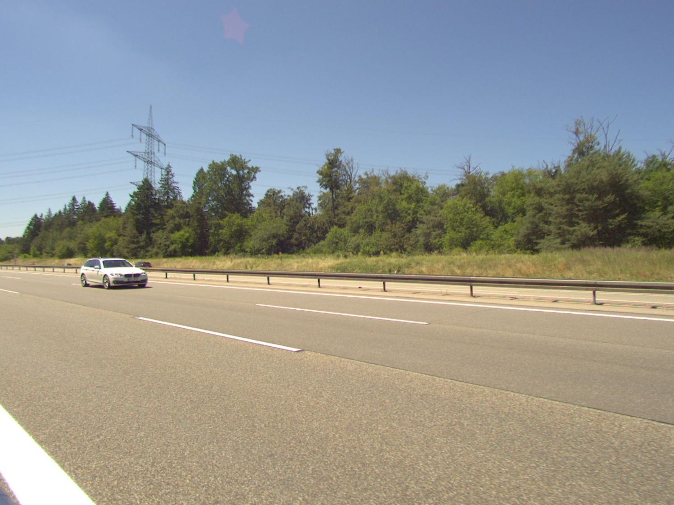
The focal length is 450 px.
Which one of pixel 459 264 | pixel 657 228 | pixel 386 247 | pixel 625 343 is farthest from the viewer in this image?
pixel 386 247

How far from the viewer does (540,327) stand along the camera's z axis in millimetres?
9062

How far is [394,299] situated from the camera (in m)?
15.7

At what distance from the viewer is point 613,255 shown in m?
33.8

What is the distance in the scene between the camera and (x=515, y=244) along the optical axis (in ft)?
193

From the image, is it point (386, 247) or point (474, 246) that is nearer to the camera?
point (474, 246)

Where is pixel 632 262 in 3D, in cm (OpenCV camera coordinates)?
(2125, 68, 3260)

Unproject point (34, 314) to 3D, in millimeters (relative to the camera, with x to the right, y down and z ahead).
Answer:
(-8203, 1652, 12150)

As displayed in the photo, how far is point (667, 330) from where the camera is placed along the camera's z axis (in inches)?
338

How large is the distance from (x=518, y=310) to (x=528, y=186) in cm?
5429

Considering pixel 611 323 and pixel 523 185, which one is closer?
pixel 611 323

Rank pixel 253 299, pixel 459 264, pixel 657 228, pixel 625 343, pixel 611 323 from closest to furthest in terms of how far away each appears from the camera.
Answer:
1. pixel 625 343
2. pixel 611 323
3. pixel 253 299
4. pixel 459 264
5. pixel 657 228

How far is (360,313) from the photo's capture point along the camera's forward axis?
12.0m

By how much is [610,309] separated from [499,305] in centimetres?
280

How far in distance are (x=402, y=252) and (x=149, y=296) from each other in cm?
4945

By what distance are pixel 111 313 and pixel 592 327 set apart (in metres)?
11.9

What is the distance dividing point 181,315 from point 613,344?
31.2 feet

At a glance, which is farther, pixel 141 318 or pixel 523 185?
pixel 523 185

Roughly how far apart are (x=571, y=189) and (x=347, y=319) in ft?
155

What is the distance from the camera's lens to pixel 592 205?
4614 cm

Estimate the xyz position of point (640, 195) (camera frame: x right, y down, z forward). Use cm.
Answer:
(3071, -567, 4584)

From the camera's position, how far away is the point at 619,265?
32693mm

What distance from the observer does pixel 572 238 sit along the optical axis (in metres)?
49.3
